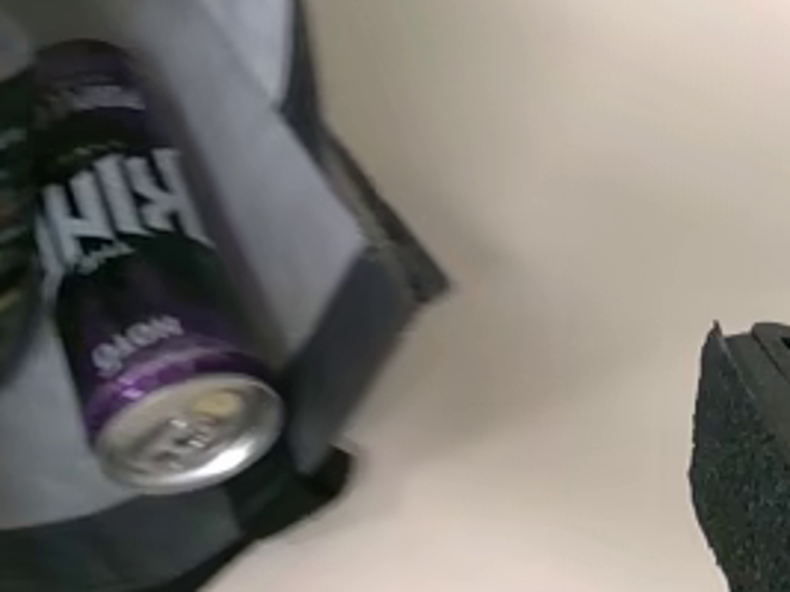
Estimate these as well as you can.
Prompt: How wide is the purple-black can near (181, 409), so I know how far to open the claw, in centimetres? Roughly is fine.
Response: 5

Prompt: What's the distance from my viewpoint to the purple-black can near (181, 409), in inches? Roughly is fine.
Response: 12

